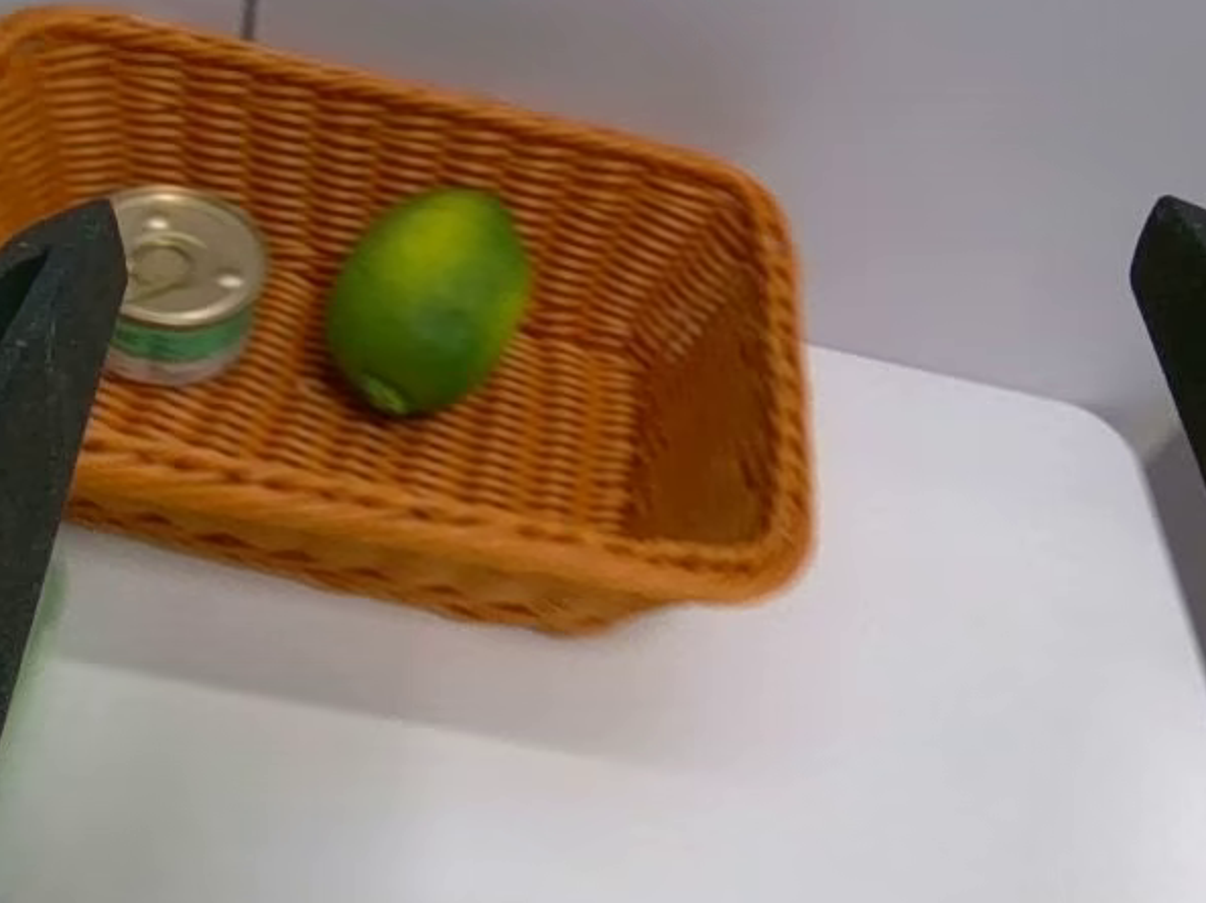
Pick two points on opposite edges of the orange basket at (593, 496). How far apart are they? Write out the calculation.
Real span ≈ 17.8 cm
Edge pixels: (264, 568), (382, 79)
Span in the image = √((382 − 264)² + (568 − 79)²) = 503 px
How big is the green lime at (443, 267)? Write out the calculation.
Real span ≈ 8.3 cm
Edge pixels: (374, 406), (482, 190)
Span in the image = √((482 − 374)² + (406 − 190)²) = 241 px
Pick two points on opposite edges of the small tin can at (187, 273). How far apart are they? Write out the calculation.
Real span ≈ 7.0 cm
Edge pixels: (184, 383), (191, 190)
Span in the image = √((191 − 184)² + (383 − 190)²) = 193 px
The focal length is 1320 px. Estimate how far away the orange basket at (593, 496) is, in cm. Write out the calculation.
Distance = focal length × real span ÷ span in the image = 1320 × 17.8 ÷ 503 = 46.7 cm
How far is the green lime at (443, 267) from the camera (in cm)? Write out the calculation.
Distance = focal length × real span ÷ span in the image = 1320 × 8.3 ÷ 241 = 45.5 cm
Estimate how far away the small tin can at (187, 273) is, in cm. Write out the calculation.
Distance = focal length × real span ÷ span in the image = 1320 × 7.0 ÷ 193 = 47.9 cm
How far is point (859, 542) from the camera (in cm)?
50.5
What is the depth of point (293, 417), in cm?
46.5
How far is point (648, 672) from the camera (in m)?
0.443
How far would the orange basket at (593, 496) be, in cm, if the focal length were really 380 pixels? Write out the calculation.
Distance = focal length × real span ÷ span in the image = 380 × 17.8 ÷ 503 = 13.4 cm
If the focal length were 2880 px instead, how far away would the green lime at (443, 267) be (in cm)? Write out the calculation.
Distance = focal length × real span ÷ span in the image = 2880 × 8.3 ÷ 241 = 99.2 cm
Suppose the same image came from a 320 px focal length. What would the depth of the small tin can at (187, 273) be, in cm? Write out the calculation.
Distance = focal length × real span ÷ span in the image = 320 × 7.0 ÷ 193 = 11.6 cm
